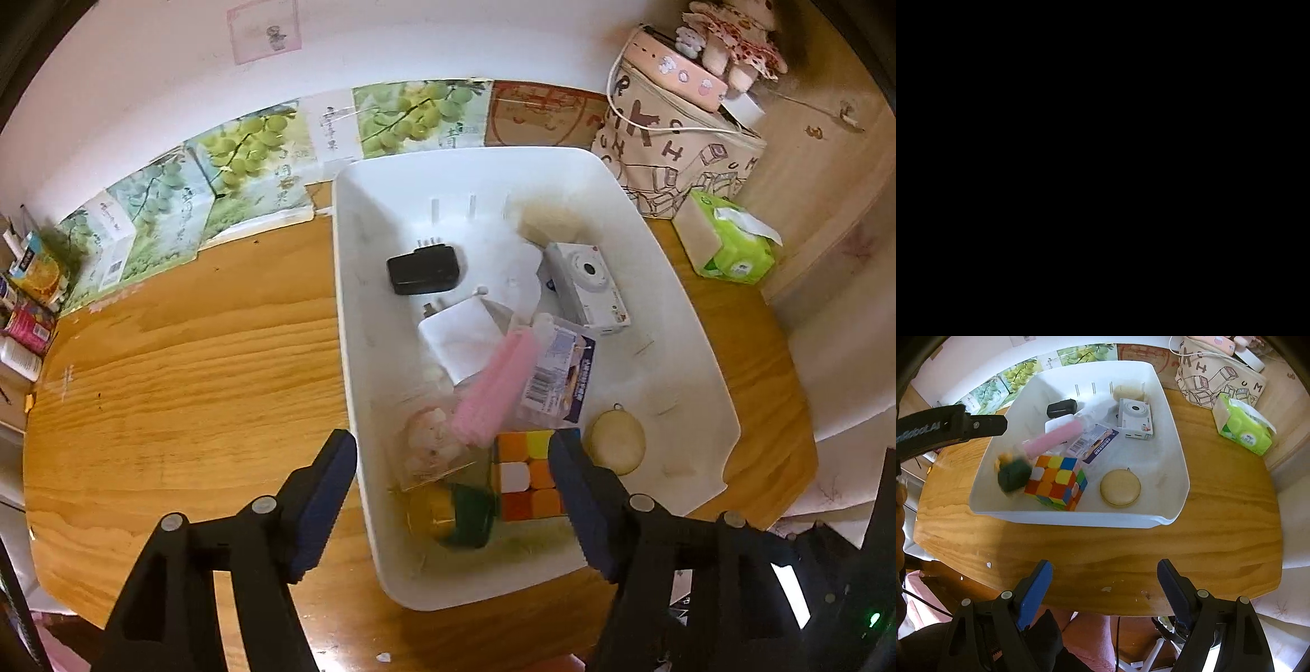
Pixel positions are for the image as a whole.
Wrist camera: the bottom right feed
Out of the pink tube at (x=1056, y=439) and the white bin at (x=1176, y=439), which one is the farther away?
[A] the white bin
[B] the pink tube
[B]
Is the camera more than 10 centimetres away from the round wooden disc at (x=1119, y=487)?
[A] No
[B] Yes
[B]
the packet at (x=1095, y=443) or the colour cube at (x=1056, y=482) nearer to camera
[A] the colour cube
[B] the packet
[A]
